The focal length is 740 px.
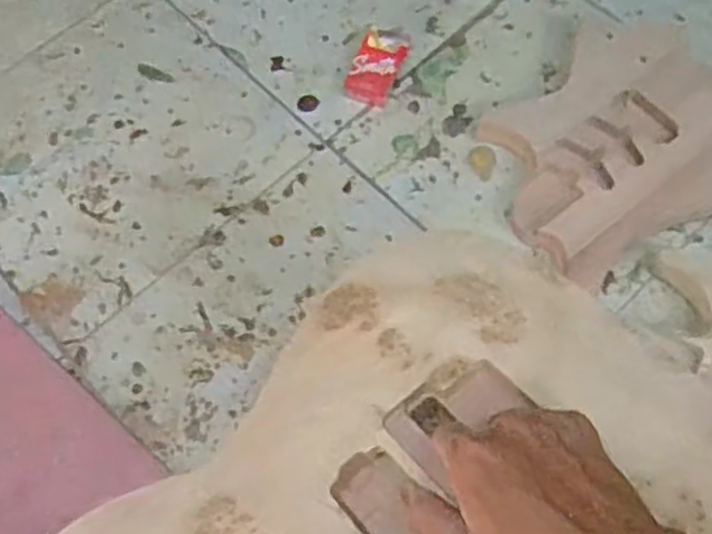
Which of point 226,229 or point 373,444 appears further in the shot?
point 226,229

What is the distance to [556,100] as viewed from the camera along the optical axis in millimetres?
906

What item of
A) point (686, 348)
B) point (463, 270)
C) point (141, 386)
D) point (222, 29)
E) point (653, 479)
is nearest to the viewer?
point (653, 479)

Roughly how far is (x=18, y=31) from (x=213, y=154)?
35.2 centimetres

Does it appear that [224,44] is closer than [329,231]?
No

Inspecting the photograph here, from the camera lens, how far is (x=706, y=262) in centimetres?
81.4

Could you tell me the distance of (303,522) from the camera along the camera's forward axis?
1.349 feet

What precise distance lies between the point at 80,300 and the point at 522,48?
2.082 feet

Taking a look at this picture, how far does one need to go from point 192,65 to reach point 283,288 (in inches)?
13.97

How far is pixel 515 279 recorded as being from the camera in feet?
1.589

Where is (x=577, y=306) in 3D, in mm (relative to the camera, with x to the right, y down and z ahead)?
(139, 25, 461)

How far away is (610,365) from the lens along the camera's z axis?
0.433m

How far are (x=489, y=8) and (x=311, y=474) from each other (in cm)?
76.3

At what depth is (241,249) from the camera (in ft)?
2.866

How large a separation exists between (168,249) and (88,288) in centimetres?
10.4

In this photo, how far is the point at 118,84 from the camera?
98.0 cm

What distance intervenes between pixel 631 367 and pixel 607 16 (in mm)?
669

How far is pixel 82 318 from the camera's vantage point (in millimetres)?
848

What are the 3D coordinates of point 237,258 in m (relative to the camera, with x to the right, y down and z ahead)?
(-0.139, -0.010, 0.868)

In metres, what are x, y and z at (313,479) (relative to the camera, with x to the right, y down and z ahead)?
(-0.024, 0.123, 0.424)

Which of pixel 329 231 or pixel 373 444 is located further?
pixel 329 231

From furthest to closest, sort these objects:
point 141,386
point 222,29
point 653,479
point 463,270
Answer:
point 222,29
point 141,386
point 463,270
point 653,479

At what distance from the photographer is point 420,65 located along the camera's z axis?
95.8 cm
